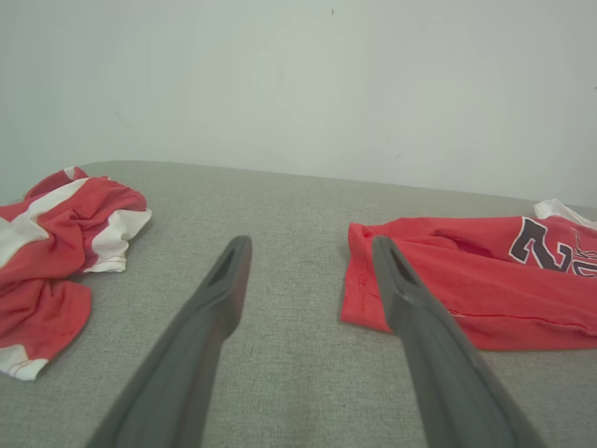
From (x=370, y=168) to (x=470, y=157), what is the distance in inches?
8.98

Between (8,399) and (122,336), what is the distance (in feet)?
0.221

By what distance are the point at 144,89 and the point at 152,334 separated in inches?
22.17

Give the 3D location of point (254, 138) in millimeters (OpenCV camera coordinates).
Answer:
(-93, -184, 647)

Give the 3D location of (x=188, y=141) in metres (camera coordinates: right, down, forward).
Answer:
(-0.236, -0.178, 0.647)

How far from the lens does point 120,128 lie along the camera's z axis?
0.630 m

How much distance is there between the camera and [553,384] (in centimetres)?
20.2

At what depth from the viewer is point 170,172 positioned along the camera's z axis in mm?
439

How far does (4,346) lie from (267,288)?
0.568 feet

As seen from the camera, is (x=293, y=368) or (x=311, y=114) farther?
(x=311, y=114)

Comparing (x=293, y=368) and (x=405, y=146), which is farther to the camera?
(x=405, y=146)

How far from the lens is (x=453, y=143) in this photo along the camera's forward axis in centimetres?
65.5

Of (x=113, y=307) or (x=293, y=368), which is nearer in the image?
(x=293, y=368)

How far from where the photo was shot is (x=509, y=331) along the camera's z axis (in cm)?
21.5

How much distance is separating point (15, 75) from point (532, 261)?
0.913 m

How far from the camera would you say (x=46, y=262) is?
0.205m

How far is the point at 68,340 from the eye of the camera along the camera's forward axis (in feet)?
0.610

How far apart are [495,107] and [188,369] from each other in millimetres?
762

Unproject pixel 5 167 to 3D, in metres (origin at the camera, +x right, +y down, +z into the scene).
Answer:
(-0.676, -0.132, 0.663)

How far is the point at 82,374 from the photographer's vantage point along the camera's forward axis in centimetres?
17.6

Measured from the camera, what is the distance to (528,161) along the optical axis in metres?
0.675

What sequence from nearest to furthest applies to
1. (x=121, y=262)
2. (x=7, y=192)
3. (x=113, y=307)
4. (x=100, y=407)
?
(x=100, y=407) < (x=113, y=307) < (x=121, y=262) < (x=7, y=192)

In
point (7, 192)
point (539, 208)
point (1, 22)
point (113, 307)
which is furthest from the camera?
point (7, 192)
